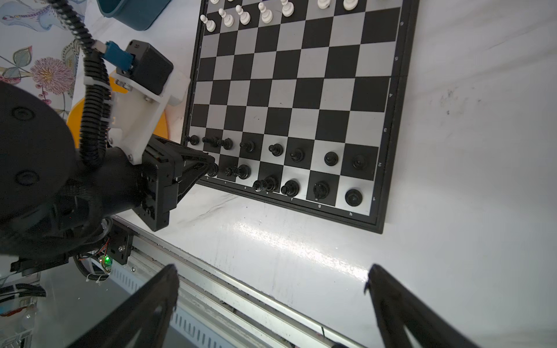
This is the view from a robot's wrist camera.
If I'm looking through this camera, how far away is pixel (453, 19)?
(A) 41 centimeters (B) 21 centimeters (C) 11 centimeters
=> (B)
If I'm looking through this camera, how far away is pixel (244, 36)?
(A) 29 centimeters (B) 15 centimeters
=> (A)
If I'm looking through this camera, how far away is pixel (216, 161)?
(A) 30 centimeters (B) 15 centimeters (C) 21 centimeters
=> (A)
